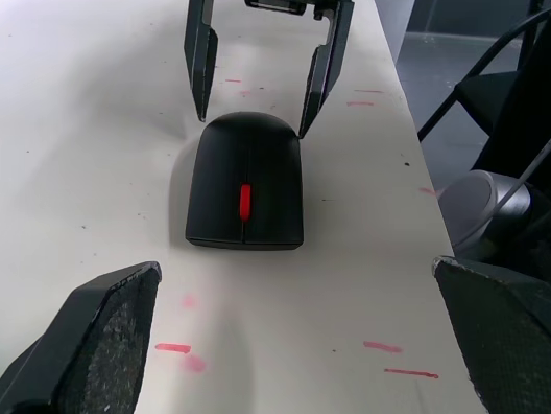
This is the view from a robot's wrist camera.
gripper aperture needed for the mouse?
About 6 centimetres.
